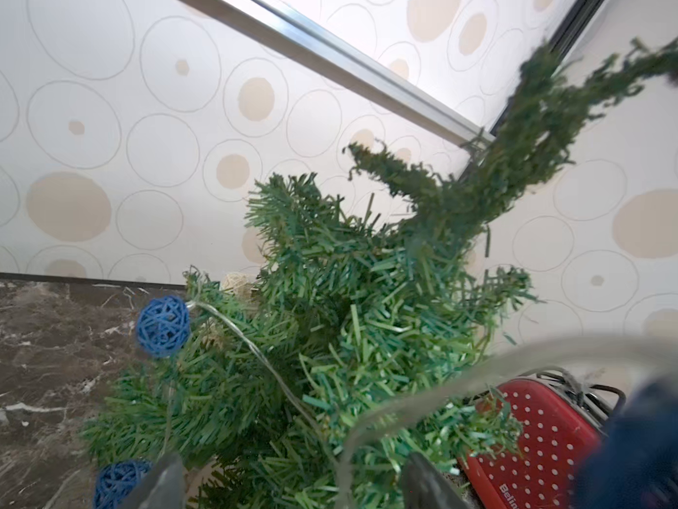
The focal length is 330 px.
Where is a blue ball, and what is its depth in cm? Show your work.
Location: (164, 324)
Endpoints: (156, 298), (170, 355)
Apparent size = √((170 − 156)² + (355 − 298)²) = 59 px
Real size ≈ 2.8 cm
Depth = focal length × real size / apparent size = 330 × 2.8 / 59 = 15.7 cm
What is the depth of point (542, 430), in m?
0.452
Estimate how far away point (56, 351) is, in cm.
41.3
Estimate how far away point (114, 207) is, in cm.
51.3
